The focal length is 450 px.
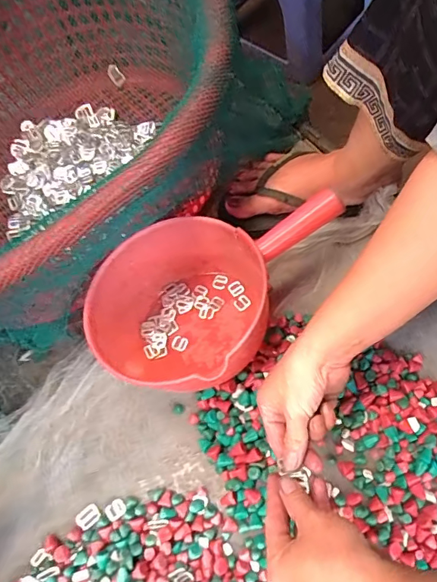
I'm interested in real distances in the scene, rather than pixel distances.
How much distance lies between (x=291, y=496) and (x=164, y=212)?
326mm

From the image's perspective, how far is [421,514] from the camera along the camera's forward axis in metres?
0.440

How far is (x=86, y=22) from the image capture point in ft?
2.154

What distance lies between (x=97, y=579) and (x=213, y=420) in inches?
7.31

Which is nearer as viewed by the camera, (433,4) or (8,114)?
(433,4)

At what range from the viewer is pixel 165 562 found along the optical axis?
0.467 metres

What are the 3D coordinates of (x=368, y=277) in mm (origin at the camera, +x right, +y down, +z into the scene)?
(119, -11, 339)

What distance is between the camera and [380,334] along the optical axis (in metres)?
0.360

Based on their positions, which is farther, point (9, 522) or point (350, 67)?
point (9, 522)

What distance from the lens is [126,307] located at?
56.9cm

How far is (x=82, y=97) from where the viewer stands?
733 millimetres

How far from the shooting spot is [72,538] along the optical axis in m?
0.506

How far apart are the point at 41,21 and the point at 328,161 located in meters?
0.423

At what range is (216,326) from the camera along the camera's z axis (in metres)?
0.553

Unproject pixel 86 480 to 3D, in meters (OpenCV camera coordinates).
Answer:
(-0.137, 0.207, 0.530)

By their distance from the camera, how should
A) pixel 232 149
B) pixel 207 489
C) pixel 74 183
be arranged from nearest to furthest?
pixel 207 489 → pixel 232 149 → pixel 74 183

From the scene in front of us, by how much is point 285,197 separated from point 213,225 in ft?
0.350

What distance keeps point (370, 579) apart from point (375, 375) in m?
0.241

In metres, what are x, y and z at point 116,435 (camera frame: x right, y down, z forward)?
(-0.107, 0.163, 0.540)

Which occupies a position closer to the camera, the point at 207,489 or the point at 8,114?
the point at 207,489

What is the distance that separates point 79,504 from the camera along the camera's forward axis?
1.710 ft

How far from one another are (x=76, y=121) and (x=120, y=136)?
7.3cm

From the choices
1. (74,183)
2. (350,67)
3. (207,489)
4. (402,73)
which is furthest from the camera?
(74,183)
